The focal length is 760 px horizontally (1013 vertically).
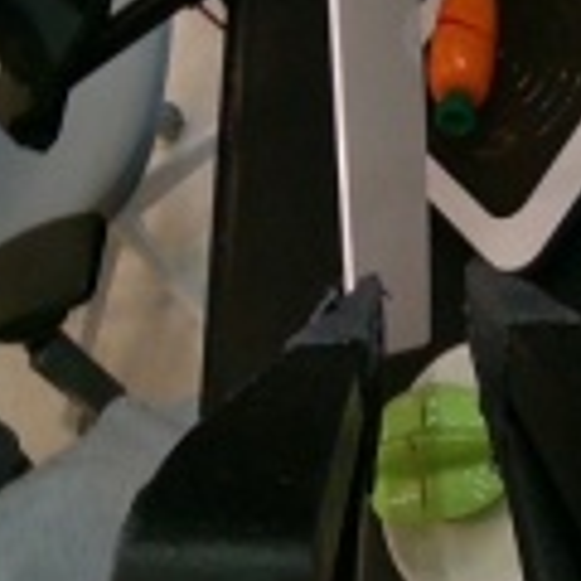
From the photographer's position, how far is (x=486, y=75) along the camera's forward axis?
0.355 meters

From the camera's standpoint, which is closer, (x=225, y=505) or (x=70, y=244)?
(x=225, y=505)

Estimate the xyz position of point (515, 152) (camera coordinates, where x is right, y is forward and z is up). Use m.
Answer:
(0.106, 0.348, 0.049)

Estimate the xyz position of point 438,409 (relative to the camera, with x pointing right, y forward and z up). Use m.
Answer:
(0.065, 0.330, -0.039)

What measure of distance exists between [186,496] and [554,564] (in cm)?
5.8

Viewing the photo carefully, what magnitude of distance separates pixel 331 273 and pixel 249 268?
0.212 feet

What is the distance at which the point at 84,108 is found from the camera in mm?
1151

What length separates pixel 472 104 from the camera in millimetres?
353

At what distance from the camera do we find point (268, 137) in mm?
511

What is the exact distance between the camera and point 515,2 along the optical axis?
0.379 meters

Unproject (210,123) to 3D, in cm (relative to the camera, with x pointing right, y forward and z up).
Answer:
(-15.6, 153.8, 25.1)

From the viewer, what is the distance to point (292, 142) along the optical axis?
0.495 m

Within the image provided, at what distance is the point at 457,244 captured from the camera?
385mm

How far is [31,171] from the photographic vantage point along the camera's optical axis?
118.1 centimetres

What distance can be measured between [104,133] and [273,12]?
592mm

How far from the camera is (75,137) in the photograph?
3.741 ft

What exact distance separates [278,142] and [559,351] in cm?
41.2

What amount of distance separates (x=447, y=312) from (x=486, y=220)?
0.045 m

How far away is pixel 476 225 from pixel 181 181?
1.144 meters
